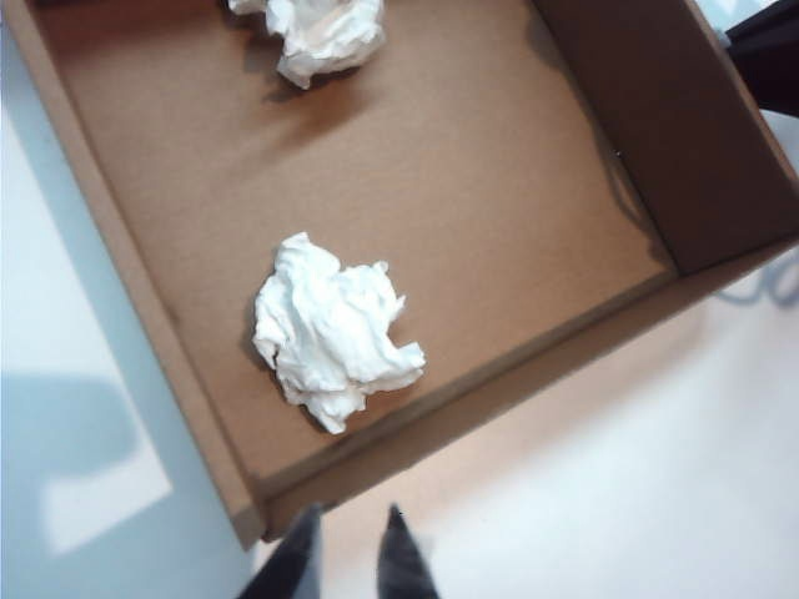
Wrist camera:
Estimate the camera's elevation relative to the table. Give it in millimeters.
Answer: 193 millimeters.
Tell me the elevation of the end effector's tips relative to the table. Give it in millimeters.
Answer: 94 millimeters.
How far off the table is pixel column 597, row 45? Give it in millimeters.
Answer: 20 millimeters.
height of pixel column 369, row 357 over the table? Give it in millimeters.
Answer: 32 millimeters.
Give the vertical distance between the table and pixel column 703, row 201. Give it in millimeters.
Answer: 30 millimeters.
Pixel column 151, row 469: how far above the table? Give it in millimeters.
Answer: 0 millimeters.
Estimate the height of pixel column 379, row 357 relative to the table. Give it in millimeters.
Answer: 33 millimeters.
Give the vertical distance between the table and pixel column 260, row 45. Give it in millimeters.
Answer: 0 millimeters.
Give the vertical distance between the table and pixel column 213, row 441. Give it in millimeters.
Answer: 63 millimeters.
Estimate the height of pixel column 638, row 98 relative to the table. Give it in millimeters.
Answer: 26 millimeters.
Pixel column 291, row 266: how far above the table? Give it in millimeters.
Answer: 18 millimeters.
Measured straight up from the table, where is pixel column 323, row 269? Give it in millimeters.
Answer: 22 millimeters.
